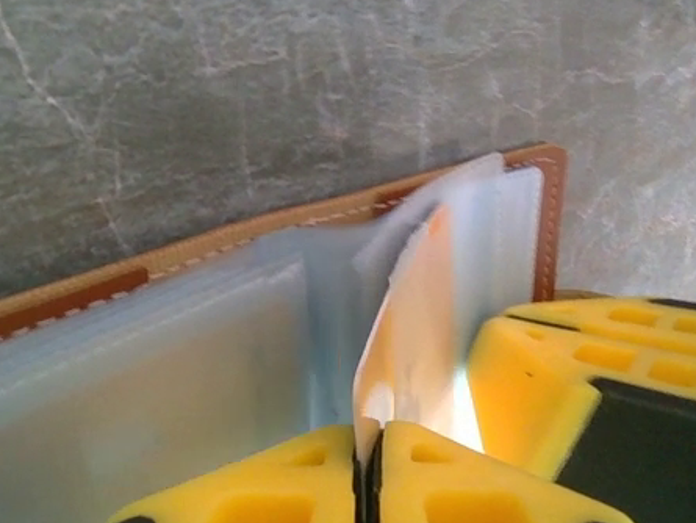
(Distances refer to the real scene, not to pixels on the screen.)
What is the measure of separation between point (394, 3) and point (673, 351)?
0.085m

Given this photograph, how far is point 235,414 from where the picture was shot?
101mm

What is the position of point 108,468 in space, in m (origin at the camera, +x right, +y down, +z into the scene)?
(-0.034, 0.029, 0.089)

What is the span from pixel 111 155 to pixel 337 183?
0.039 metres

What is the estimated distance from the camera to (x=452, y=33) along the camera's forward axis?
11.0 centimetres

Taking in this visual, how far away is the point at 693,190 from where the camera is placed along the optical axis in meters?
0.204

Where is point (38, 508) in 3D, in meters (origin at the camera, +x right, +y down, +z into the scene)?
(-0.041, 0.033, 0.084)

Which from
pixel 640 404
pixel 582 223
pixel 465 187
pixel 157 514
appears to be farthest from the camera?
pixel 582 223

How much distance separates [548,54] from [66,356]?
0.109 meters

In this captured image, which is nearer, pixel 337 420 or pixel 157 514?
pixel 157 514

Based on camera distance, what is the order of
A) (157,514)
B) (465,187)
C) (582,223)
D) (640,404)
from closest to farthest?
(157,514) < (640,404) < (465,187) < (582,223)

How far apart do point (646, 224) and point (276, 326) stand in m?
0.138

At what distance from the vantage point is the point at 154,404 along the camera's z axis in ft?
0.298

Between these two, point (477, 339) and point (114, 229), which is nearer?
point (114, 229)

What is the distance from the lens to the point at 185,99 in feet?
0.274

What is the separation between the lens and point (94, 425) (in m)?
0.086

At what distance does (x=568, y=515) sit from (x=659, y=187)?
0.490ft

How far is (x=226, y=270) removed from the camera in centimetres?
9.5

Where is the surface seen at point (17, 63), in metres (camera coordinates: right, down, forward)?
(-0.038, -0.023, 0.069)

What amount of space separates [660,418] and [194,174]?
7.9 cm

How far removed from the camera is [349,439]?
0.085 metres

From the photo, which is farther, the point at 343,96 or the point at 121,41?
the point at 343,96

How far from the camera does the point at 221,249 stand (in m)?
0.094
